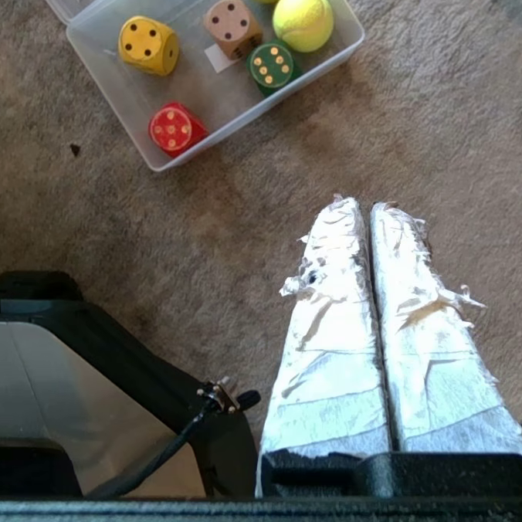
The actual distance between the green die at pixel 274,69 and the yellow die at pixel 147,40 is close to 5.6 in.
A gripper closing on the green die at pixel 274,69 needs an opening of about 2.0 in.
In this image, the depth of the green die at pixel 274,69 is roughly 21.3 in.
The depth of the yellow die at pixel 147,40 is 21.1 in.
